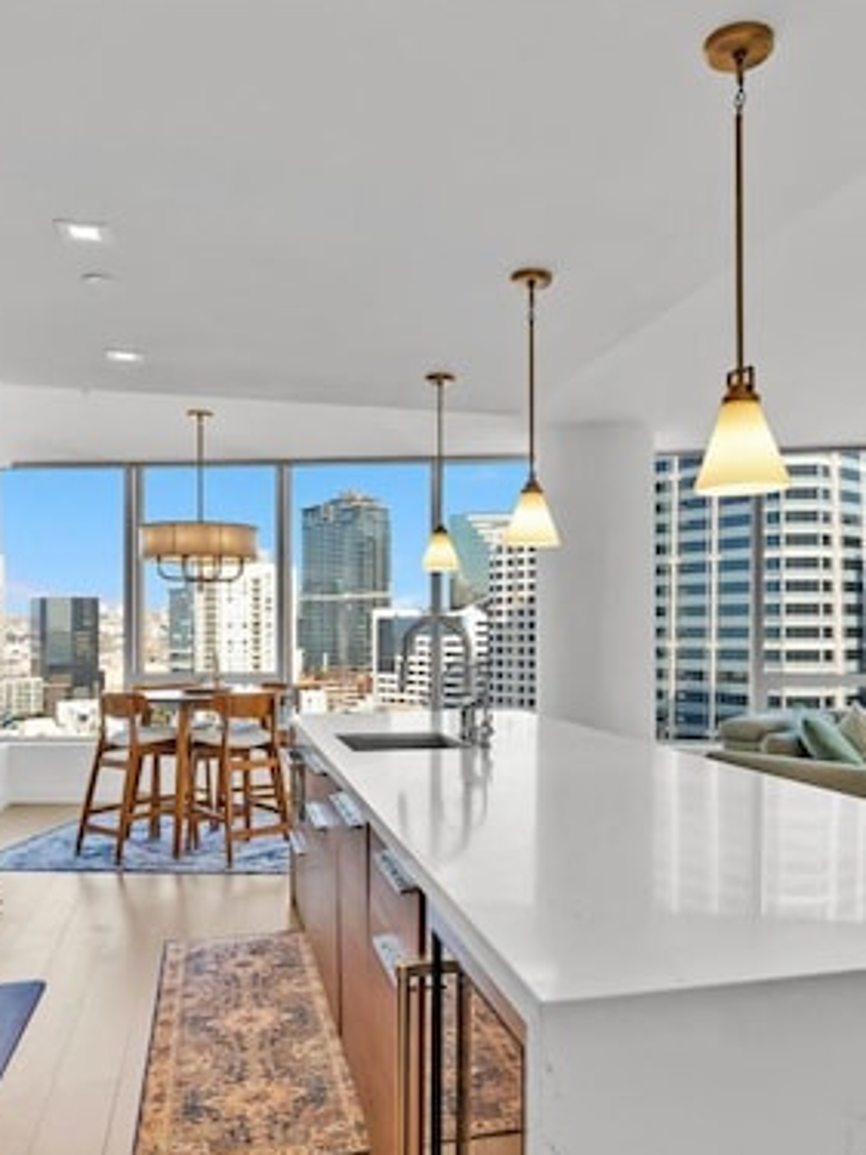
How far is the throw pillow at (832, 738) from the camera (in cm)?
465.6
